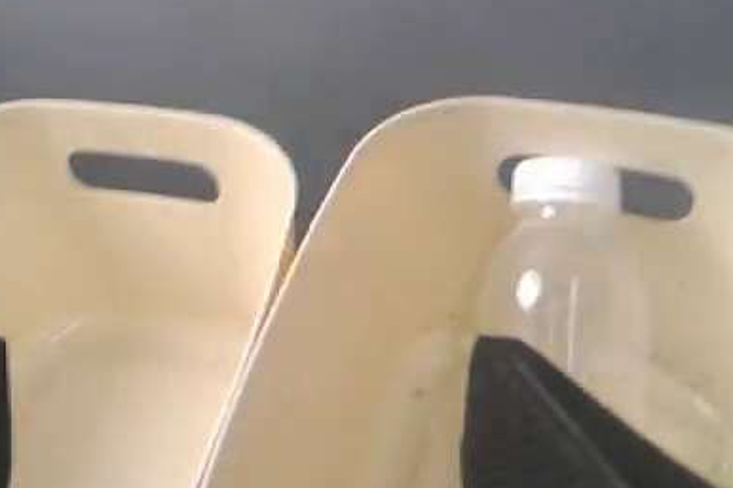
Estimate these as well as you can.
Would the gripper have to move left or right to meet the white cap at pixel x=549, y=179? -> Right, that's it.
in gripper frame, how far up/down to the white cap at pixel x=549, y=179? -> Shift 2.7 inches down.
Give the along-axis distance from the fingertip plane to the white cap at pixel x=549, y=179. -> Around 9.6 inches forward.
